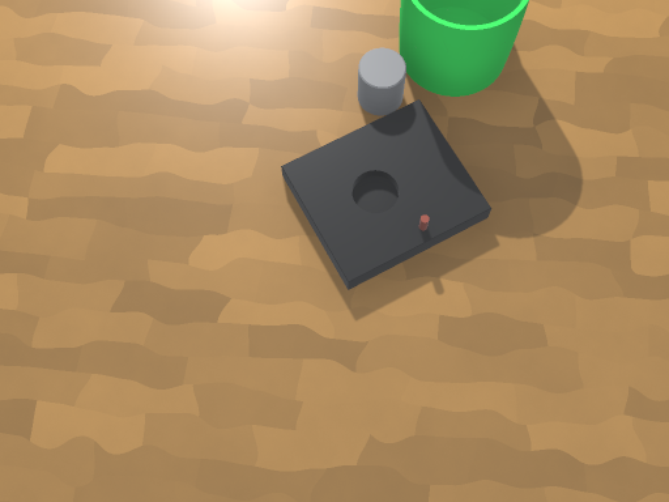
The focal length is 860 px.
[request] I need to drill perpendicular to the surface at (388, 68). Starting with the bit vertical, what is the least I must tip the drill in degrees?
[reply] 0 deg
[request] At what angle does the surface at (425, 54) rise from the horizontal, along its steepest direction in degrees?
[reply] 88 deg
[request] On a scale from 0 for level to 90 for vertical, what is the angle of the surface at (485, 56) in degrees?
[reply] 88 deg
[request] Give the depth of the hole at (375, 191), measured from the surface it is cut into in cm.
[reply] 0.9 centimeters
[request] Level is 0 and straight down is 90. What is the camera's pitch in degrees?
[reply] 69 deg
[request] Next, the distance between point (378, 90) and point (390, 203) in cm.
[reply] 8.3 centimeters
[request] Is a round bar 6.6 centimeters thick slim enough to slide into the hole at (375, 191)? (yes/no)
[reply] no
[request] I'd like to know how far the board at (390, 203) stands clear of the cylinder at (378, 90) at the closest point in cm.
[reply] 0.7 centimeters
